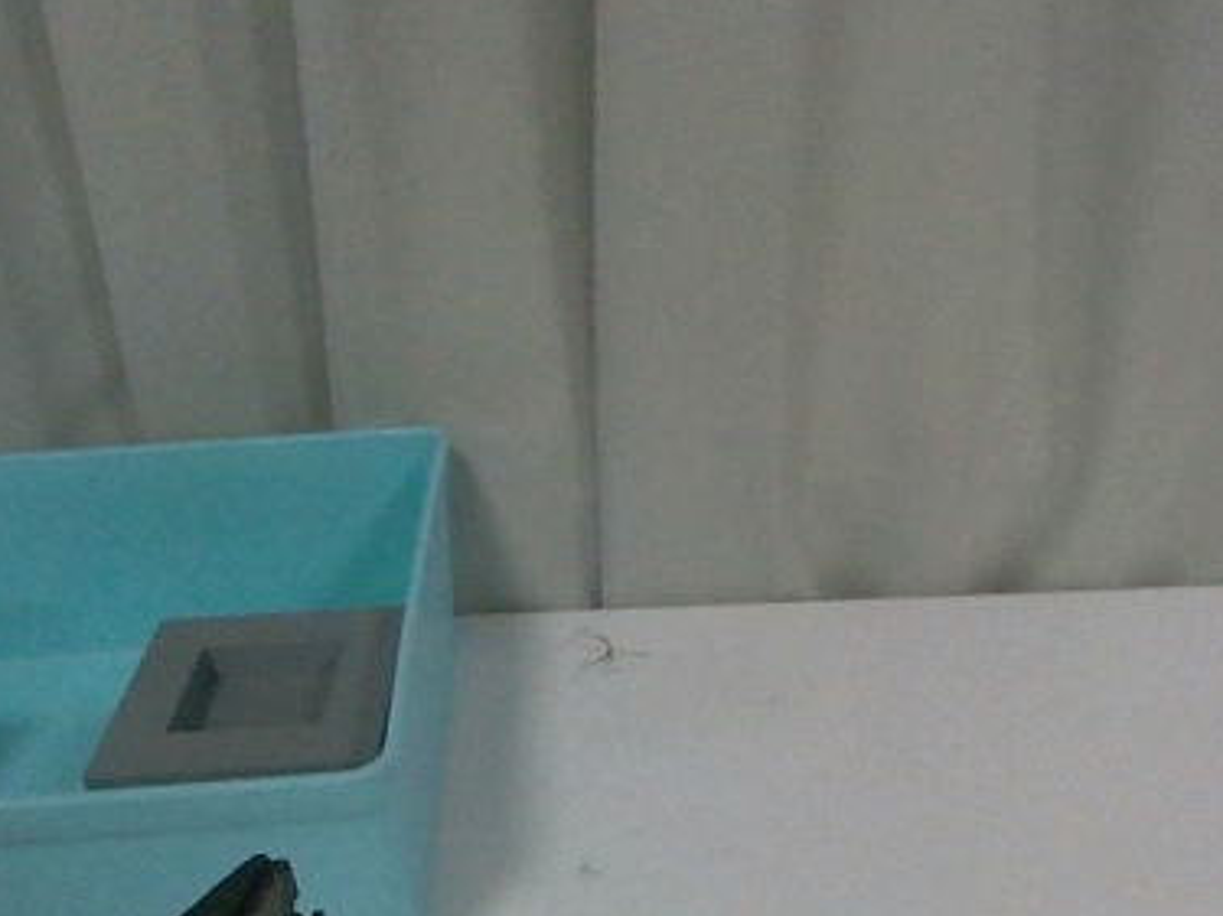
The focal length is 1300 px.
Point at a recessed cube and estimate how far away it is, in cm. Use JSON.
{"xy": [229, 692], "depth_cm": 44.5}
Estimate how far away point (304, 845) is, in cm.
37.4
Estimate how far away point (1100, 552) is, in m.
0.62
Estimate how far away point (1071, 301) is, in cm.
54.8
